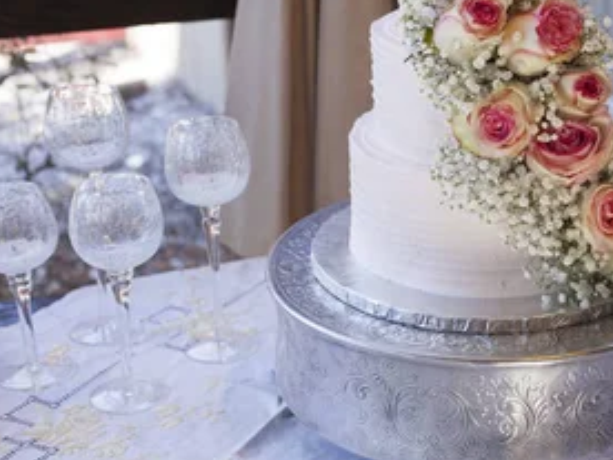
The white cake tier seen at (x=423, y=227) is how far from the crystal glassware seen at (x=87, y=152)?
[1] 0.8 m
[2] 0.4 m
2

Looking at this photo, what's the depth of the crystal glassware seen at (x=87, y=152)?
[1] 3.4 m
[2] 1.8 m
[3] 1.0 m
2

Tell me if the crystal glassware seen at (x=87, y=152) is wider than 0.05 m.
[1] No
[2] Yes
2

